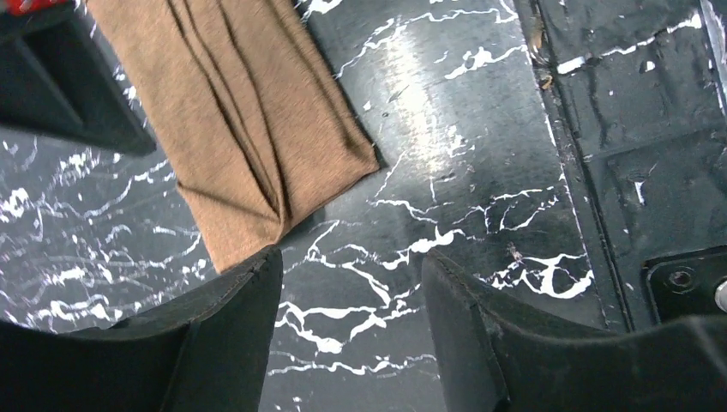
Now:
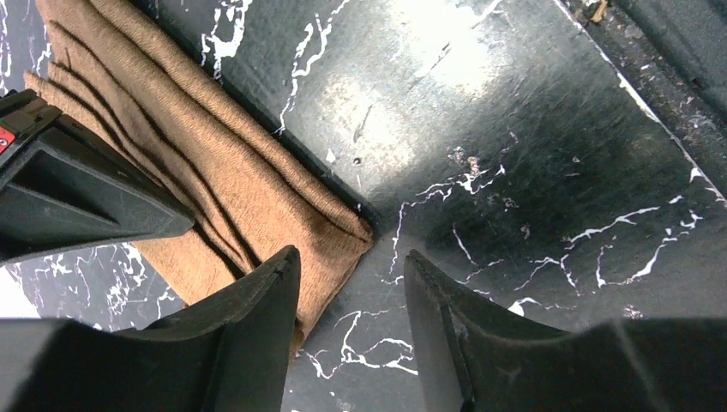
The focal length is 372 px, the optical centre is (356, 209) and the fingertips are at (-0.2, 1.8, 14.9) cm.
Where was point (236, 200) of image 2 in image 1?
[279, 111]
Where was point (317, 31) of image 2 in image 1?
[395, 25]
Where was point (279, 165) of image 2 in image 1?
[332, 97]
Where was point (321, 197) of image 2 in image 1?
[353, 128]
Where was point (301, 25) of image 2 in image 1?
[386, 16]
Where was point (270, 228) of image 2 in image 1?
[304, 137]
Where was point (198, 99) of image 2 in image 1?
[289, 30]
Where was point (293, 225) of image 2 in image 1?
[332, 137]
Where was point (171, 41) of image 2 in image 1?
out of view
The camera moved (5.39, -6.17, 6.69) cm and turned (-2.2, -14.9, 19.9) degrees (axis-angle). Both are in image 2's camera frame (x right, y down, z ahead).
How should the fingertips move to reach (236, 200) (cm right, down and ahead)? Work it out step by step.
In image 1: (279, 111)
Lens distortion: small
With the camera's turn undone = (279, 111) rotated by (2.2, 14.9, -19.9) degrees = (344, 114)
Shift in x = 344 − 236 = 108 px
Pixels from centre = 344 − 356 = -12 px
Depth = (focal length × move right − pixels from centre × move ahead) / shift = (372 × 5.39 − (-12) × 6.69) / 108 = (2005.08 − (-80.28)) / 108 = 2085.36 / 108 = 19.3 cm
Right of the camera = (x − centre x) × depth / focal length = (236 − 356) × 19.3 / 372 = -6.2 cm
Down from the camera = (y − centre y) × depth / focal length = (200 − 209) × 19.3 / 372 = -0.5 cm
From the fingertips = (right, down, depth) − fingertips = (-6.2, -0.5, 19.3) − (-0.2, 1.8, 14.9) = (-6.0, -2.3, 4.4) cm
Between the fingers? no
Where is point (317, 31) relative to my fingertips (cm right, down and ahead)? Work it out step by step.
In image 1: (395, 25)
Lens distortion: small
With the camera's turn undone = (395, 25) rotated by (2.2, 14.9, -19.9) degrees = (424, -20)
Shift in x = 424 − 317 = 107 px
Pixels from centre = 424 − 356 = 68 px
Depth = (focal length × move right − pixels from centre × move ahead) / shift = (372 × 5.39 − 68 × 6.69) / 107 = (2005.08 − 454.92) / 107 = 1550.16 / 107 = 14.5 cm
Right of the camera = (x − centre x) × depth / focal length = (317 − 356) × 14.5 / 372 = -1.5 cm
Down from the camera = (y − centre y) × depth / focal length = (31 − 209) × 14.5 / 372 = -6.9 cm
From the fingertips = (right, down, depth) − fingertips = (-1.5, -6.9, 14.5) − (-0.2, 1.8, 14.9) = (-1.3, -8.7, -0.4) cm
Between the fingers? no
